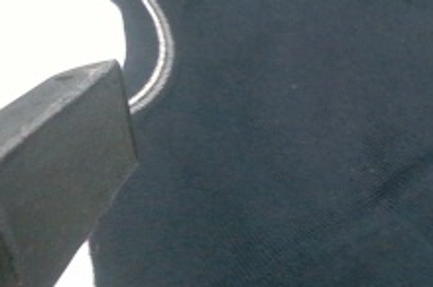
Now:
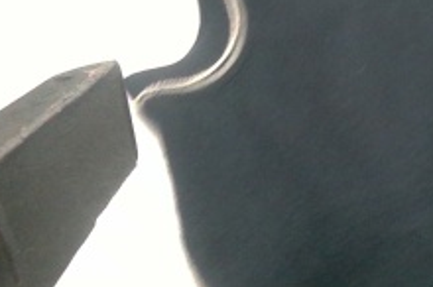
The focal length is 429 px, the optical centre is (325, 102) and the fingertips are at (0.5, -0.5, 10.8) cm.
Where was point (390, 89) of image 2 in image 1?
[324, 102]
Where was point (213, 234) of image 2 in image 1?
[130, 272]
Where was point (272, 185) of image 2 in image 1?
[196, 212]
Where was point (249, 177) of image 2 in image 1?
[172, 205]
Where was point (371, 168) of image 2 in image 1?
[300, 185]
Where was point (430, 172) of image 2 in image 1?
[361, 184]
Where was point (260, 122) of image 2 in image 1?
[187, 147]
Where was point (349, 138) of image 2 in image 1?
[279, 156]
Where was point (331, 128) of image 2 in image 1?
[261, 147]
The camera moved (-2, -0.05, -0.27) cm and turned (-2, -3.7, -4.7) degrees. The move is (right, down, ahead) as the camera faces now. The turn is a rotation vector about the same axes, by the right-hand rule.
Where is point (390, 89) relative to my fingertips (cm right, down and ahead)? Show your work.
In image 1: (324, 102)
Lens distortion: small
Without the rotation = (324, 102) rotated by (2, 3.7, 4.7) degrees = (352, 88)
Shift in x = 352 - 390 = -38 px
Pixels from centre = 352 - 325 = 27 px
Depth = (focal length * move right - pixels from centre * move ahead) / shift = (429 * (-2) - 27 * (-0.27)) / (-38) = (-858 - (-7.29)) / (-38) = -850.71 / (-38) = 22.4 cm
Right of the camera = (x - centre x) * depth / focal length = (390 - 325) * 22.4 / 429 = 3.4 cm
Down from the camera = (y - centre y) * depth / focal length = (89 - 102) * 22.4 / 429 = -0.7 cm
Offset = (right, down, depth) - fingertips = (3.4, -0.7, 22.4) - (0.5, -0.5, 10.8) = (2.9, -0.2, 11.6) cm
Is that point where the fingertips would close? no
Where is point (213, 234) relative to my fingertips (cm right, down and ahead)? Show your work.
In image 1: (130, 272)
Lens distortion: small
Without the rotation = (130, 272) rotated by (2, 3.7, 4.7) degrees = (153, 236)
Shift in x = 153 - 213 = -60 px
Pixels from centre = 153 - 325 = -172 px
Depth = (focal length * move right - pixels from centre * move ahead) / shift = (429 * (-2) - (-172) * (-0.27)) / (-60) = (-858 - 46.44) / (-60) = -904.44 / (-60) = 15.1 cm
Right of the camera = (x - centre x) * depth / focal length = (213 - 325) * 15.1 / 429 = -3.9 cm
Down from the camera = (y - centre y) * depth / focal length = (234 - 102) * 15.1 / 429 = 4.6 cm
Offset = (right, down, depth) - fingertips = (-3.9, 4.6, 15.1) - (0.5, -0.5, 10.8) = (-4.4, 5.1, 4.3) cm
Is that point where the fingertips would close? no
